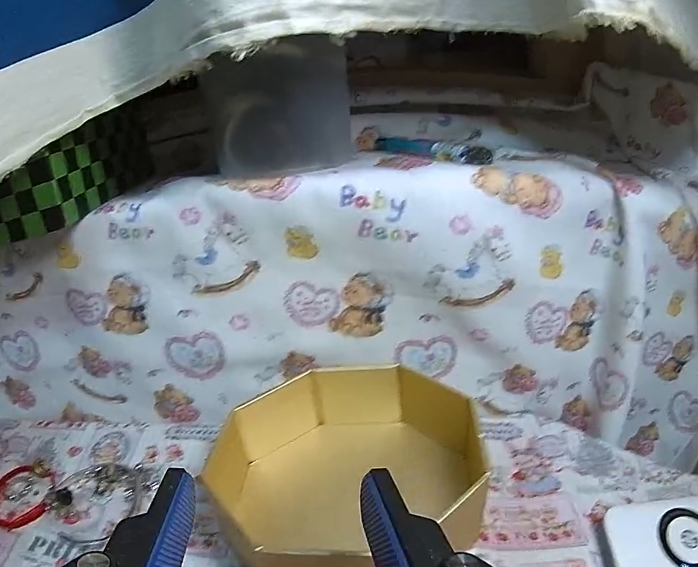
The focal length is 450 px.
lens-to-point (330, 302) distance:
0.231 m.
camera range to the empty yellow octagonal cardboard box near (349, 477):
0.204 m.
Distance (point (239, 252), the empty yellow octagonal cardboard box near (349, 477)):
0.126 m.
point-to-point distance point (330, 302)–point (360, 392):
0.051 m.
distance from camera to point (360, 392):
0.236 m.
